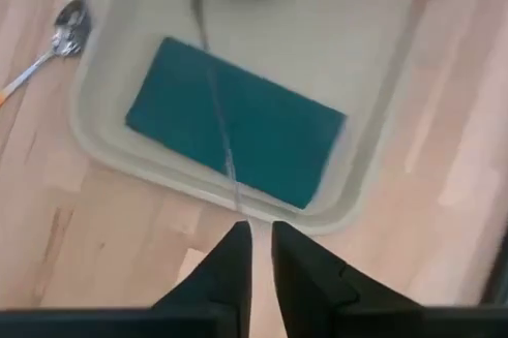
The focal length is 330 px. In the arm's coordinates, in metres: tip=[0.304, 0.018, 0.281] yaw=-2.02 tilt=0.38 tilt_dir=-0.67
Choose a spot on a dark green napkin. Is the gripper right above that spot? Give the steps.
Dark green napkin: at (284, 128)
Spot straight below the gripper: (217, 203)
Gap right in the picture ≈ 0.079 m
Gap up in the picture ≈ 0.089 m
Picture right, in the arm's axes = (cos(yaw), sin(yaw)) = (cos(-2.02), sin(-2.02)) = (-0.434, -0.901)
Picture up, in the arm's axes = (-sin(yaw), cos(yaw)) = (0.901, -0.434)
Move = gap right · picture right + gap up · picture up = 0.079 · (-0.434, -0.901) + 0.089 · (0.901, -0.434) = (0.046, -0.110) m
Target = tip + move = (0.304, 0.018) + (0.046, -0.110) = (0.350, -0.092) m
Length of the move = √(0.046² + (-0.110)²) = 0.119 m
Lined up (within 0.02 m)? 0.119 ≥ 0.02, so no
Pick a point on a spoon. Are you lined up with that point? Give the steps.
Spoon: at (71, 21)
Spot straight below the gripper: (217, 203)
Gap right in the picture ≈ -0.162 m
Gap up in the picture ≈ 0.200 m
Picture right, in the arm's axes = (cos(yaw), sin(yaw)) = (cos(-2.02), sin(-2.02)) = (-0.434, -0.901)
Picture up, in the arm's axes = (-sin(yaw), cos(yaw)) = (0.901, -0.434)
Move = gap right · picture right + gap up · picture up = -0.162 · (-0.434, -0.901) + 0.200 · (0.901, -0.434) = (0.251, 0.059) m
Target = tip + move = (0.304, 0.018) + (0.251, 0.059) = (0.555, 0.077) m
Length of the move = √(0.251² + 0.059²) = 0.258 m
Lined up (within 0.02 m)? 0.258 ≥ 0.02, so no
